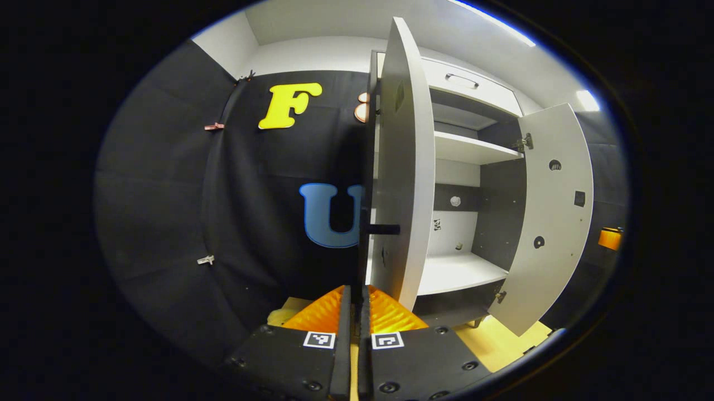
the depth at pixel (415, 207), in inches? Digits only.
4.6
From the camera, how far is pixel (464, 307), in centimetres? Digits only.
50.4
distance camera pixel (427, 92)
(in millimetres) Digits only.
108
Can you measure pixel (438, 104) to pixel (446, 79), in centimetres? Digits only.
12.7
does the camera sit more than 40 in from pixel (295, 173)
Nope.
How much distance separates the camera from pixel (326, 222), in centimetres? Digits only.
73.6
